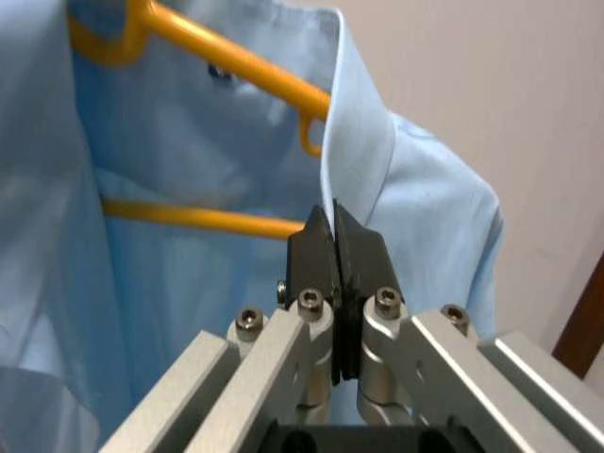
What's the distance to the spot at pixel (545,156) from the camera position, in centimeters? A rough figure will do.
52
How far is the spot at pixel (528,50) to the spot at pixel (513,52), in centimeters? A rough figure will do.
2
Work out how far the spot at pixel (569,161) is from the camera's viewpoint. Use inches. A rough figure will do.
20
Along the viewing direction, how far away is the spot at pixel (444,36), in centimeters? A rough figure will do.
53
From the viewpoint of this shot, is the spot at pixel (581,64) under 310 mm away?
No.
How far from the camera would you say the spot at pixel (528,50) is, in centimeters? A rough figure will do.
51
